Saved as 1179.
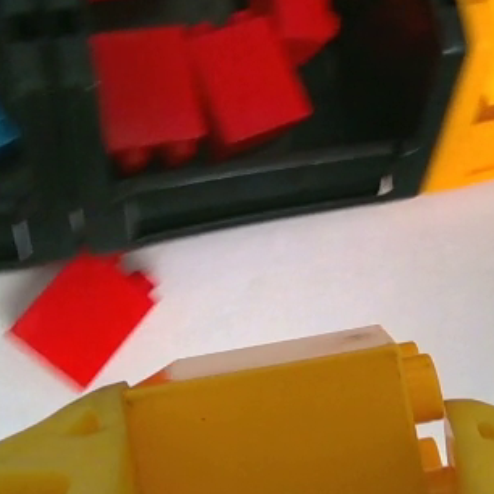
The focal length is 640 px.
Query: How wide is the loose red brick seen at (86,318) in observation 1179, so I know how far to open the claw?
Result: 4 cm
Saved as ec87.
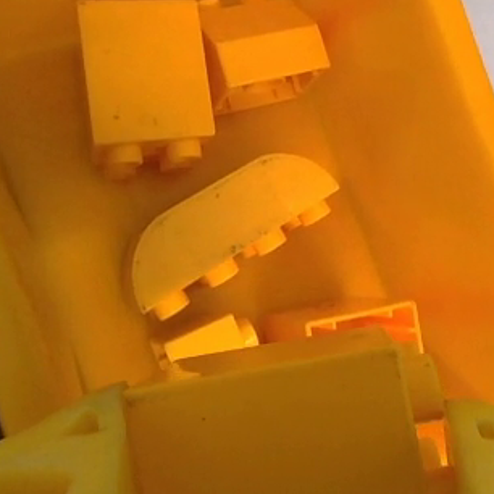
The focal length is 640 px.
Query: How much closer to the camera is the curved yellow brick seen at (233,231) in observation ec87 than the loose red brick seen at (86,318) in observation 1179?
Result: 4 cm
